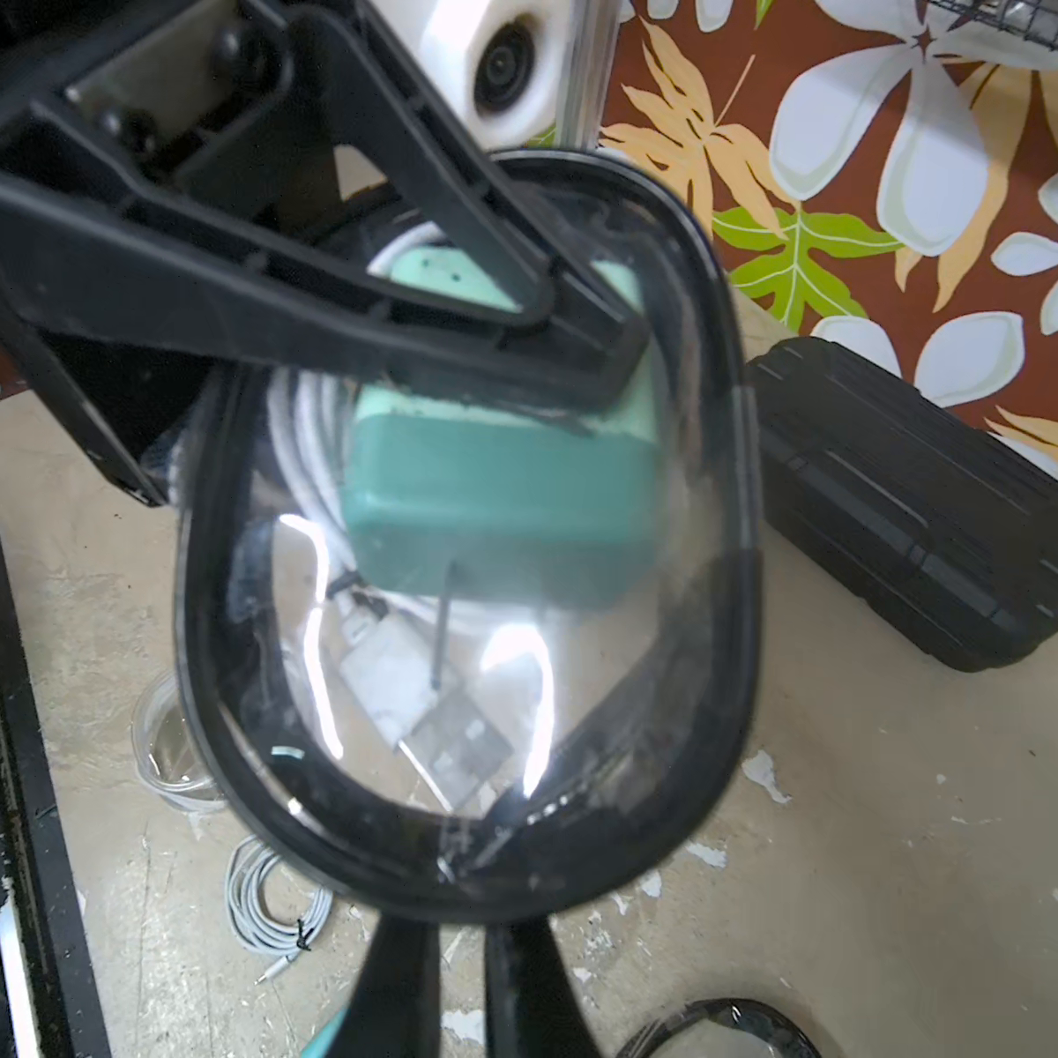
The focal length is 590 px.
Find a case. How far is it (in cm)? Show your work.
Position in the image: (947, 531)
Endpoints: (847, 585), (958, 419)
Apparent span = sqrt((958 - 847)**2 + (585 - 419)**2) = 200 px
Actual span ~ 14.0 cm
Distance = focal length * actual span / apparent span = 590 * 14.0 / 200 = 41.3 cm
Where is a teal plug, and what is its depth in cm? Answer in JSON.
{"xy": [465, 472], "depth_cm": 7.2}
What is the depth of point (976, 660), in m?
0.381
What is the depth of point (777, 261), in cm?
58.8
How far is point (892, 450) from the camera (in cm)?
41.6
